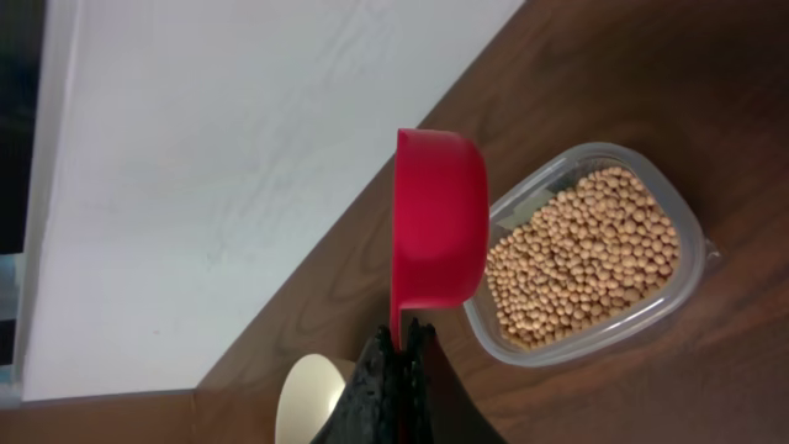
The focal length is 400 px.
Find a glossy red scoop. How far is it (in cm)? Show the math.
Pixel: (439, 223)
Endpoints: (438, 307), (443, 132)
Size in the image = √((443 − 438)² + (307 − 132)²) = 175 px
Physical size ≈ 4.4 cm
Distance = focal length × physical size / size in the image = 400 × 4.4 / 175 = 10.1 cm
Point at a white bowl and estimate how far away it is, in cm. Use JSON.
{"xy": [318, 375], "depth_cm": 44.4}
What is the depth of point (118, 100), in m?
0.39
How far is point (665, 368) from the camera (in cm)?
26.4
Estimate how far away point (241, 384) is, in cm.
82.4
